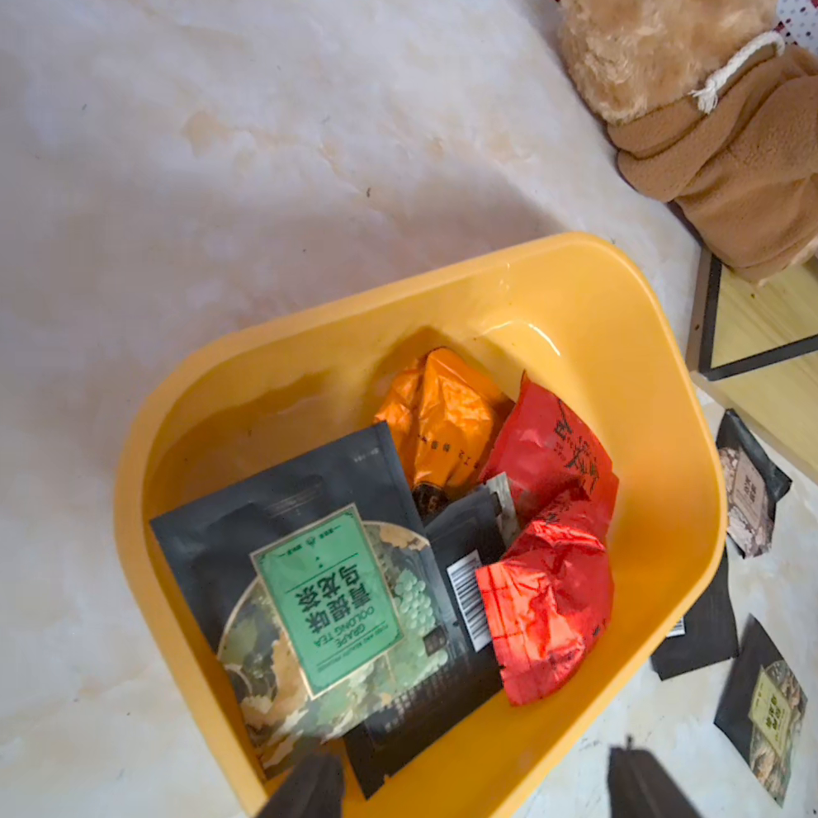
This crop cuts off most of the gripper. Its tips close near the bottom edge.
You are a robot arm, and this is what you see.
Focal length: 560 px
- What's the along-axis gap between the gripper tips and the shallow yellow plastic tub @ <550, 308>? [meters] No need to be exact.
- 0.23 m.
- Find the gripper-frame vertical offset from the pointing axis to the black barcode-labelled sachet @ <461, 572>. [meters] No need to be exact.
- 0.05 m down.
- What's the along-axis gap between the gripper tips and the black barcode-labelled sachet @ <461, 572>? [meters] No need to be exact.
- 0.12 m.
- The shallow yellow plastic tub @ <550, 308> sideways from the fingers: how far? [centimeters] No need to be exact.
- 4 cm right.
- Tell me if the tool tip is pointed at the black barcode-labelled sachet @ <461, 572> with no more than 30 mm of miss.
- No.
